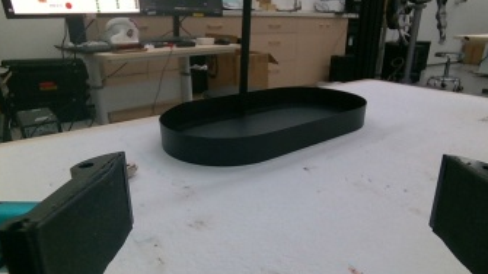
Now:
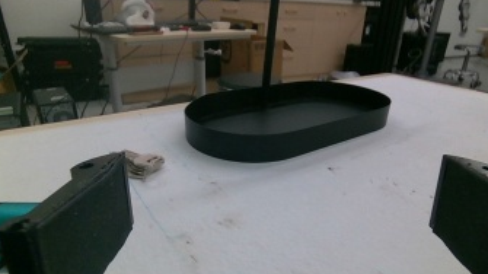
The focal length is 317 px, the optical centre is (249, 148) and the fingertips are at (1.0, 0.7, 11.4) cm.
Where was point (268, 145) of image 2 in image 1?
[244, 148]
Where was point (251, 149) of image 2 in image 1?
[226, 153]
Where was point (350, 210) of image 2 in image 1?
[323, 207]
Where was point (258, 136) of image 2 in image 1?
[233, 139]
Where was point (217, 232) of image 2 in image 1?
[187, 234]
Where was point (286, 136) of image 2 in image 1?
[261, 138]
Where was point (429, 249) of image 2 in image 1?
[401, 241]
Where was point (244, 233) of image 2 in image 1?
[214, 234]
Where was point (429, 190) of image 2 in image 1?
[403, 184]
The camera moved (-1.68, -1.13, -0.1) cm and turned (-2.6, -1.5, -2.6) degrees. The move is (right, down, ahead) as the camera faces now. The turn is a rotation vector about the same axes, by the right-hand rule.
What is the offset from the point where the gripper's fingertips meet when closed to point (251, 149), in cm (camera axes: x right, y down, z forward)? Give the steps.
Same point in image 1: (226, 153)
Lens distortion: small
With the camera's turn undone = (226, 153) rotated by (2.6, 1.5, 2.6) degrees = (234, 138)
Shift in x = 234 - 251 = -17 px
Pixels from centre = 234 - 249 = -15 px
Depth = (focal length × move right - pixels from centre × move ahead) / shift = (317 × (-1.68) - (-15) × (-0.1)) / (-17) = (-532.56 - 1.5) / (-17) = -534.06 / (-17) = 31.4 cm
Right of the camera = (x - centre x) × depth / focal length = (251 - 249) × 31.4 / 317 = 0.2 cm
Down from the camera = (y - centre y) × depth / focal length = (149 - 148) × 31.4 / 317 = 0.1 cm
Offset = (right, down, depth) - fingertips = (0.2, 0.1, 31.4) - (1.0, 0.7, 11.4) = (-0.8, -0.6, 20.0) cm
Between the fingers? no
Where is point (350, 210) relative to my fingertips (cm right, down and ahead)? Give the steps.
Same point in image 1: (323, 207)
Lens distortion: small
With the camera's turn undone = (323, 207) rotated by (2.6, 1.5, 2.6) degrees = (329, 196)
Shift in x = 329 - 350 = -21 px
Pixels from centre = 329 - 249 = 80 px
Depth = (focal length × move right - pixels from centre × move ahead) / shift = (317 × (-1.68) - 80 × (-0.1)) / (-21) = (-532.56 - (-8)) / (-21) = -524.56 / (-21) = 25.0 cm
Right of the camera = (x - centre x) × depth / focal length = (350 - 249) × 25.0 / 317 = 8.0 cm
Down from the camera = (y - centre y) × depth / focal length = (210 - 148) × 25.0 / 317 = 4.9 cm
Offset = (right, down, depth) - fingertips = (8.0, 4.9, 25.0) - (1.0, 0.7, 11.4) = (7.0, 4.2, 13.6) cm
Between the fingers? no
